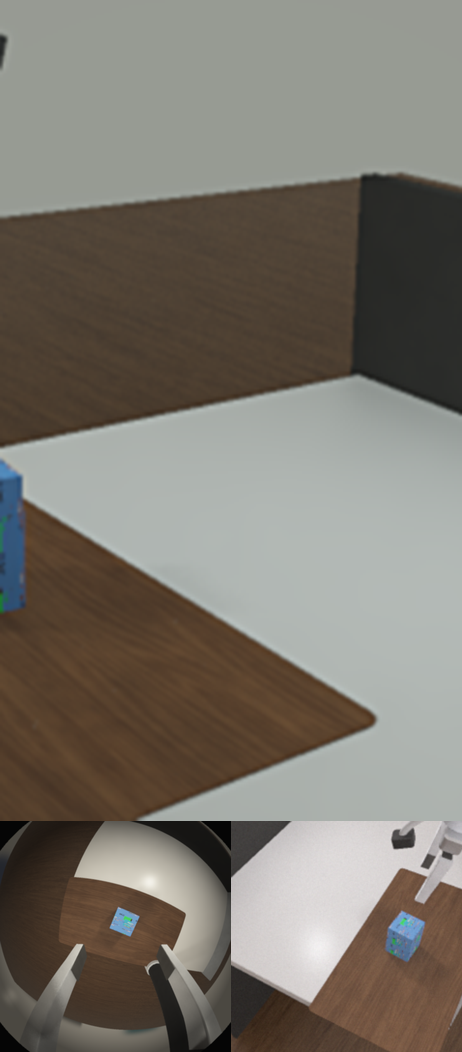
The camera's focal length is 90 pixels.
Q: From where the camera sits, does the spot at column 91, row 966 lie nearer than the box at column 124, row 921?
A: No.
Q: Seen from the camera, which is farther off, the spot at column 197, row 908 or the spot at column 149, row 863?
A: I think the spot at column 197, row 908.
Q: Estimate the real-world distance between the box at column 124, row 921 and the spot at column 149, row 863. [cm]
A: Just about 29.6 centimetres.
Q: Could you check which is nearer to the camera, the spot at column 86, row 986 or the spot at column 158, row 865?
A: It's the spot at column 158, row 865.
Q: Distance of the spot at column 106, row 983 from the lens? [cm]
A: 144.1 centimetres or so.
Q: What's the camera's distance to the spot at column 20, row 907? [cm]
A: Depth: 104.9 centimetres.
